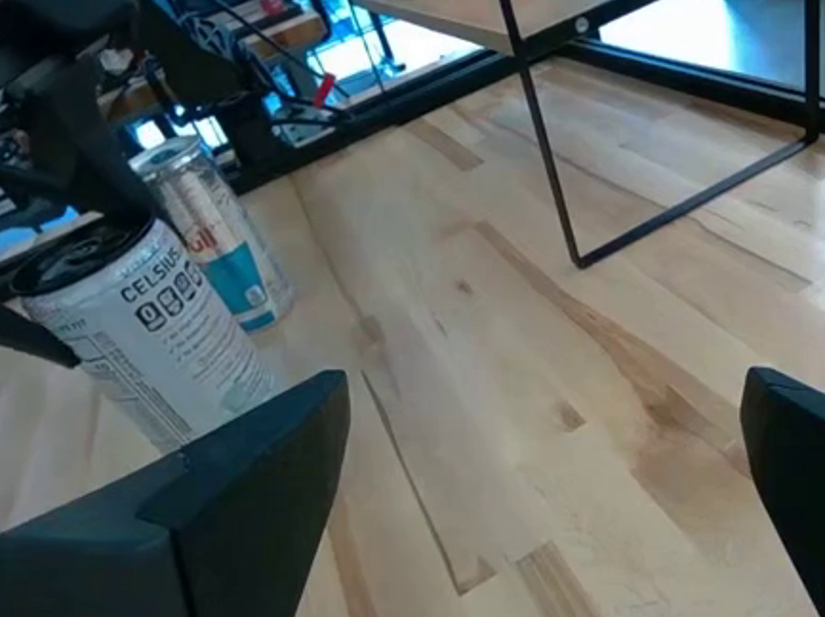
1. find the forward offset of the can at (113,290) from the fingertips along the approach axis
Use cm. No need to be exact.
12 cm.
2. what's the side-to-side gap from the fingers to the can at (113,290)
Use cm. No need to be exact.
Roughly 15 cm left for the can at (113,290).
